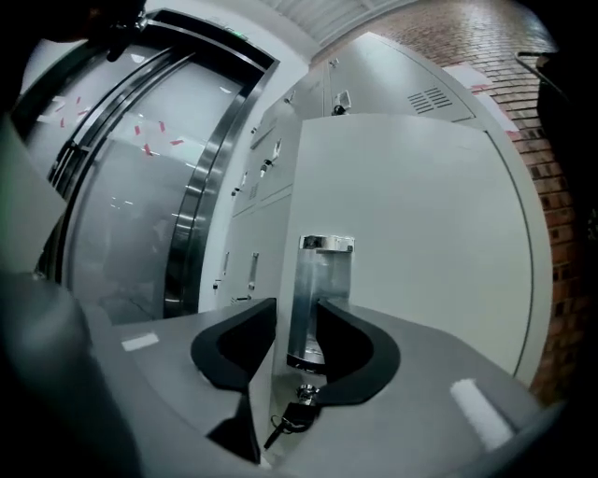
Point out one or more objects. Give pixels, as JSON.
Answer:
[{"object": "key", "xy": [297, 416]}]

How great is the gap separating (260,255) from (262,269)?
42mm

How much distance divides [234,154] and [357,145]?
0.868 metres

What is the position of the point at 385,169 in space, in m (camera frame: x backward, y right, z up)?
(-0.112, 0.080, 0.062)

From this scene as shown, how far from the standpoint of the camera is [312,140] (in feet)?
0.438

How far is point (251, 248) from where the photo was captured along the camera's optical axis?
429 mm

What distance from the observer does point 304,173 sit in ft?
0.422

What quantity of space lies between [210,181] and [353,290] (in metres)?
0.823

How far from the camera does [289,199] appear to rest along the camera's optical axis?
34.4 cm

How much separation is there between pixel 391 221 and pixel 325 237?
0.186 feet

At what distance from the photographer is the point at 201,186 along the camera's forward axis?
2.495ft

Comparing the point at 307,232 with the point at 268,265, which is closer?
the point at 307,232

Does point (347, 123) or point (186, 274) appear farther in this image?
point (186, 274)

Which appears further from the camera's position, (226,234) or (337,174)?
(226,234)

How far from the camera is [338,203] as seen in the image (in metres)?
0.117

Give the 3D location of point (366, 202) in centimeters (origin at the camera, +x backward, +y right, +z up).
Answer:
(-11.1, 5.7, 2.9)

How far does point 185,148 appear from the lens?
0.718 m

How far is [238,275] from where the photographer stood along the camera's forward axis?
46.0cm
